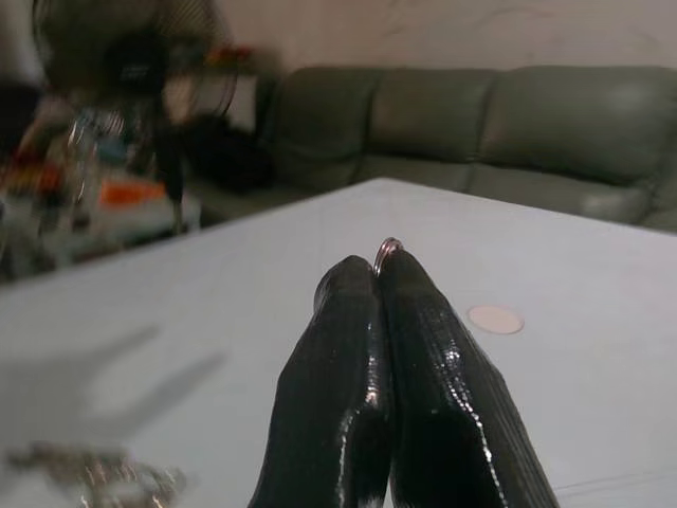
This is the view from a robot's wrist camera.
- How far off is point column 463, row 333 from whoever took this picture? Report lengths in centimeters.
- About 6.8 centimeters.
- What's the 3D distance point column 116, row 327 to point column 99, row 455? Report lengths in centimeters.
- About 14.7 centimeters.
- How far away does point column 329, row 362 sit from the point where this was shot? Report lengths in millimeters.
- About 62 millimeters.
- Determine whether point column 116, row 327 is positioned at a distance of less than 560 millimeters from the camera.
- Yes.
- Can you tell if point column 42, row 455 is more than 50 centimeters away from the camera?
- No.
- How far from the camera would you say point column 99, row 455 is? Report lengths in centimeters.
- About 24.4 centimeters.
